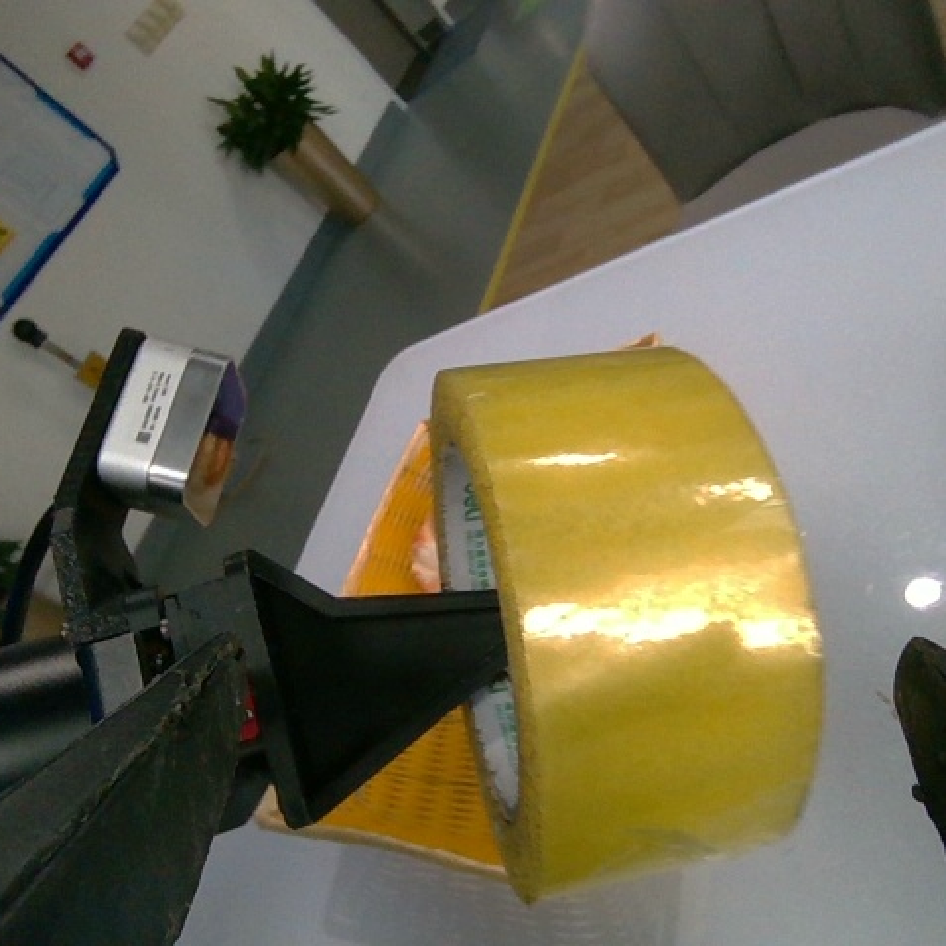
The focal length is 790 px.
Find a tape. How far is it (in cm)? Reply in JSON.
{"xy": [609, 487], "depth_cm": 11.0}
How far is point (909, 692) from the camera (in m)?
0.10
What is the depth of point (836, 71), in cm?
117.3
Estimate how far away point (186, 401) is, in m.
0.17
